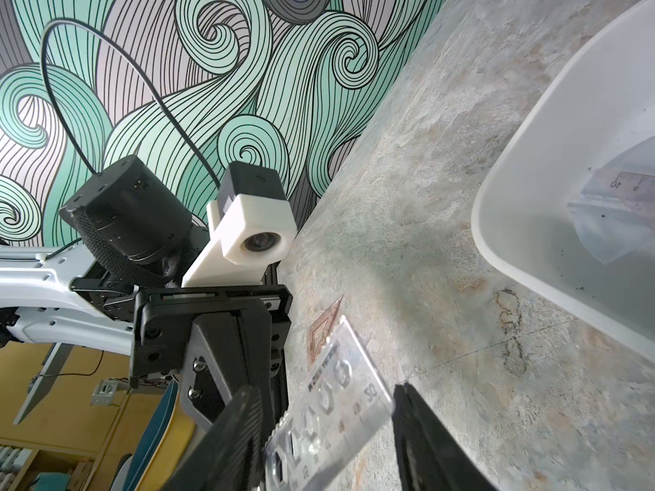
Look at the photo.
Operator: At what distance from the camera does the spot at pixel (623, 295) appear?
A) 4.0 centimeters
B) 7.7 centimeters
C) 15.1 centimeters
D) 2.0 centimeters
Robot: C
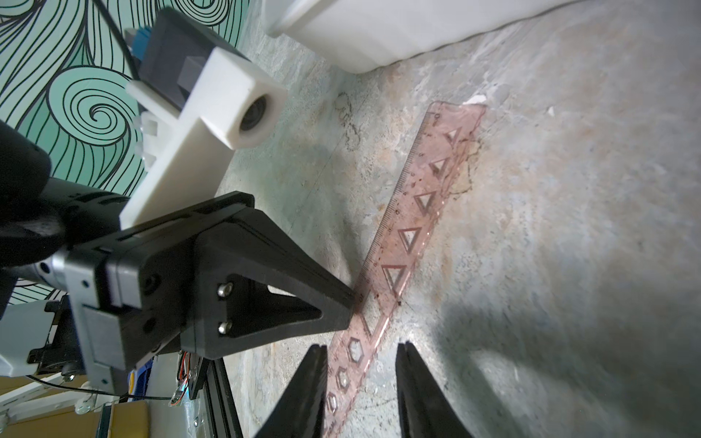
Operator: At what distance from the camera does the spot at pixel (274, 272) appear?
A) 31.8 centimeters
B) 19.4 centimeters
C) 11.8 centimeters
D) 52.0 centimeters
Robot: C
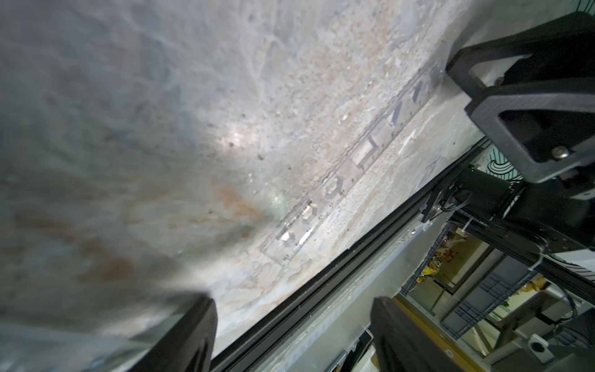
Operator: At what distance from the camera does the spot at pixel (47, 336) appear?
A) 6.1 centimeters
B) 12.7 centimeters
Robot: A
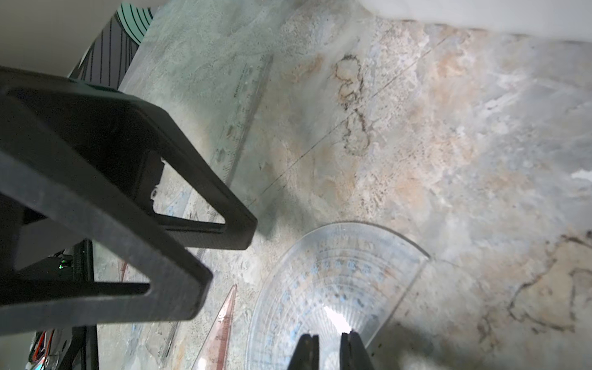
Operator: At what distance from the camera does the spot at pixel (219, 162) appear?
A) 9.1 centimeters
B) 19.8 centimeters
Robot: B
